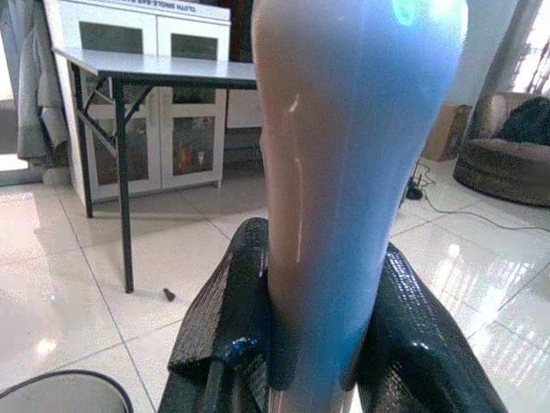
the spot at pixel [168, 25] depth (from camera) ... 140 cm
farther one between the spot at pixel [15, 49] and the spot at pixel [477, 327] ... the spot at pixel [15, 49]
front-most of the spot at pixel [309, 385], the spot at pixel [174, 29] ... the spot at pixel [309, 385]
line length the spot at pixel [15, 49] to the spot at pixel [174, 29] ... 64 cm
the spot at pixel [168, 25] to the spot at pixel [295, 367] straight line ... 159 cm
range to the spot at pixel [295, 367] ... 7 cm
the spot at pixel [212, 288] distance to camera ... 6 cm
